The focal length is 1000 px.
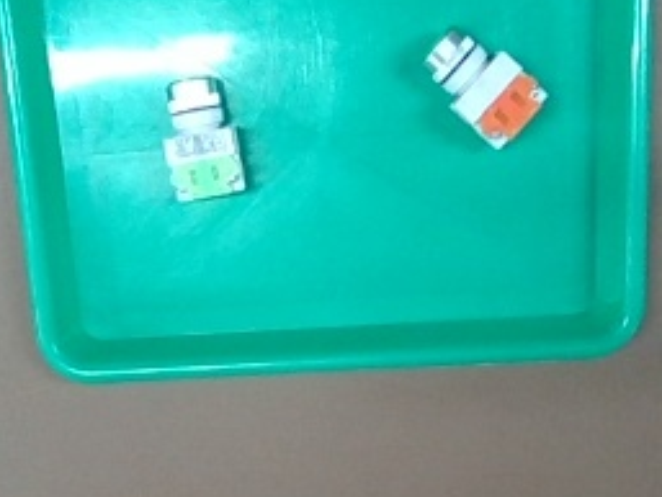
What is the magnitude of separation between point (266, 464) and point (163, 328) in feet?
0.336

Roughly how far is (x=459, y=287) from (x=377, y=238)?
0.179 ft

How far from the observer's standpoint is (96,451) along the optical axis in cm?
58.9

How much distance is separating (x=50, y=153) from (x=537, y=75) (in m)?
0.269

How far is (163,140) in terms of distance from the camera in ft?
1.860

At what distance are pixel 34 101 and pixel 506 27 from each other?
0.256 metres

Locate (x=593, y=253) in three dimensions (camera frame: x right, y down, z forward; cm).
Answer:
(14.6, 0.4, 57.0)

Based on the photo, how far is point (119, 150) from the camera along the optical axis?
56.8cm

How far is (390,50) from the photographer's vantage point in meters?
0.559

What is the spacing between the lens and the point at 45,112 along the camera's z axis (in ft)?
1.835

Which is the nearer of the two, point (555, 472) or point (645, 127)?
point (645, 127)

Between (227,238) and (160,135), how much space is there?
2.67 inches

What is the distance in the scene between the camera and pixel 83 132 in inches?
22.31

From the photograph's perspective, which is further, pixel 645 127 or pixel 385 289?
pixel 385 289

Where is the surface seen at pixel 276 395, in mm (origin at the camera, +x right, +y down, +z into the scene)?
(-32, 87, 584)

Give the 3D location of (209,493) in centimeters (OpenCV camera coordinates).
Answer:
(-7.4, 14.8, 59.2)

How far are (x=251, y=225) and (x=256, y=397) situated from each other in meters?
0.101

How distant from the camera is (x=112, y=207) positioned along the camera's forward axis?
0.572m

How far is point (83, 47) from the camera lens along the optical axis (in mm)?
560

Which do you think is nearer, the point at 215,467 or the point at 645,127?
the point at 645,127

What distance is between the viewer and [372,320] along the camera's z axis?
0.578 metres
